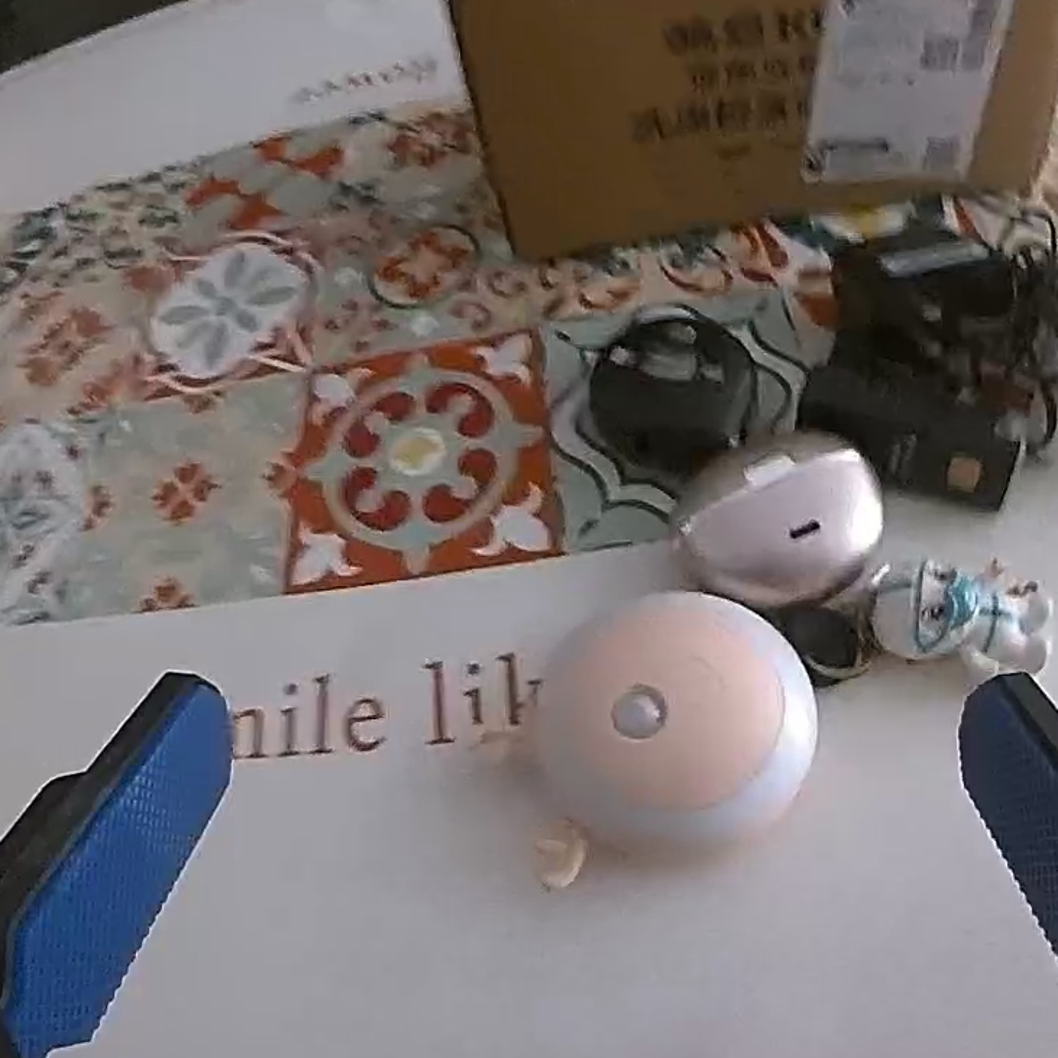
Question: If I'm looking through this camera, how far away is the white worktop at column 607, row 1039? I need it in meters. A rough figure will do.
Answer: 0.18m or so.

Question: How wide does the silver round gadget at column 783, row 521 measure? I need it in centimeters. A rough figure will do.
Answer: Approximately 6cm.

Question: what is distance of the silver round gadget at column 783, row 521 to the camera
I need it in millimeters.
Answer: Around 236mm.

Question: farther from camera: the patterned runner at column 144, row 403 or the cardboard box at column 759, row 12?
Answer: Looks like the patterned runner.

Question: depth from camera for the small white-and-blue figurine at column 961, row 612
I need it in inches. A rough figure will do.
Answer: Roughly 9in.

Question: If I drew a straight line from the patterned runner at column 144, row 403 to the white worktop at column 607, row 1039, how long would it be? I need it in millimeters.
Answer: roughly 297mm

